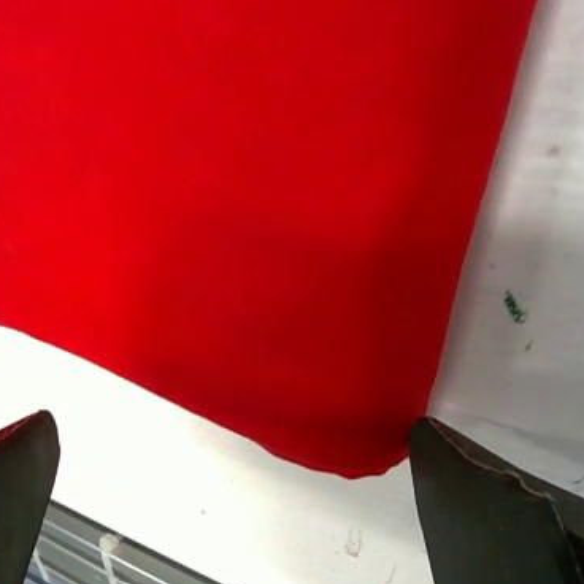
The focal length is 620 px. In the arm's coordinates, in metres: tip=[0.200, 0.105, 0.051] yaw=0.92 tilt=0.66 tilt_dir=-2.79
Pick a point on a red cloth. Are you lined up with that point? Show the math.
Red cloth: at (149, 180)
Where the gripper would land, going straight down: (295, 375)
Error right in the picture ≈ -0.044 m
Error up in the picture ≈ 0.048 m
Picture right, in the arm's axes = (cos(yaw), sin(yaw)) = (cos(0.92), sin(0.92)) = (0.606, 0.796)
Picture up, in the arm's axes = (-sin(yaw), cos(yaw)) = (-0.796, 0.606)
Move = error right × picture right + error up × picture up = -0.044 × (0.606, 0.796) + 0.048 × (-0.796, 0.606) = (-0.065, -0.006) m
Goal = tip + move = (0.200, 0.105) + (-0.065, -0.006) = (0.135, 0.099) m
Length of the move = √((-0.065)² + (-0.006)²) = 0.065 m
Lined up (within 0.02 m)? 0.065 ≥ 0.02, so no
